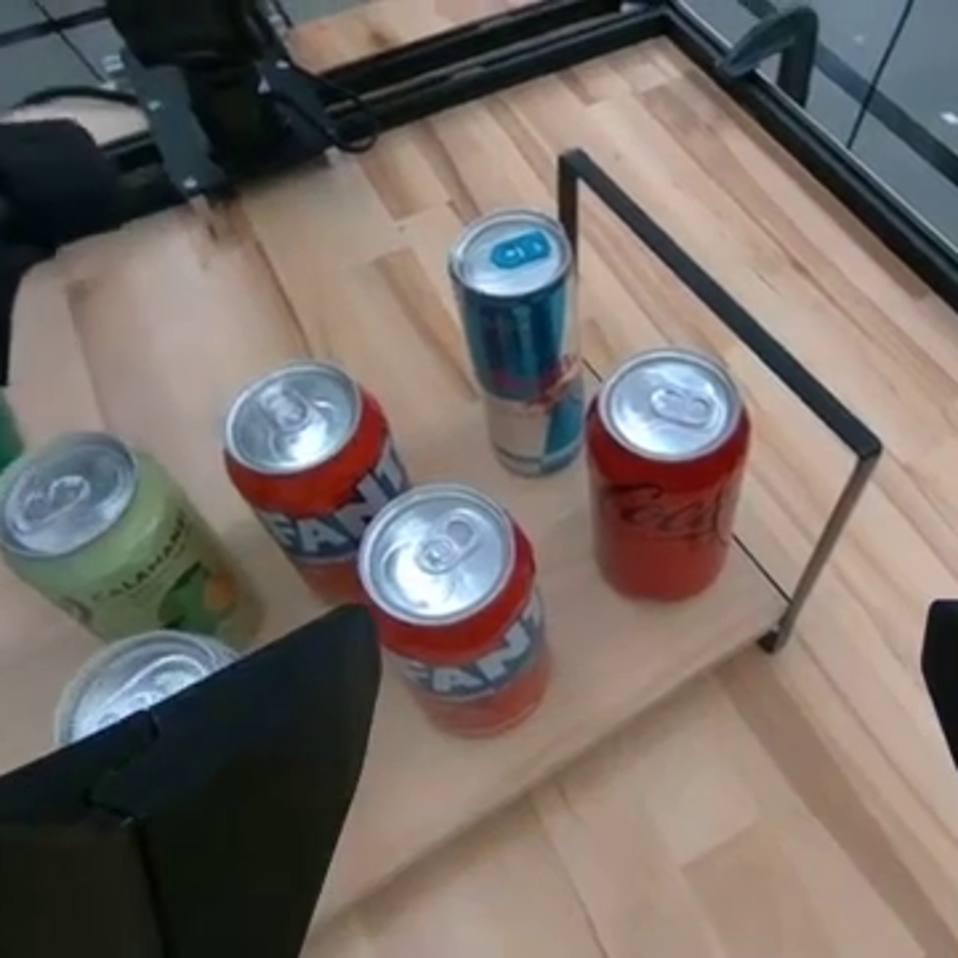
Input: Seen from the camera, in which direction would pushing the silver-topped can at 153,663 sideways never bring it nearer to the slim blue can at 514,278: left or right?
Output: Left.
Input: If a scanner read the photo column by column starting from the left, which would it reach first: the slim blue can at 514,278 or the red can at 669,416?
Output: The slim blue can.
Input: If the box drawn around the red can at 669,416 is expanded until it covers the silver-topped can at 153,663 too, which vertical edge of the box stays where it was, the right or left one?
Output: Right.
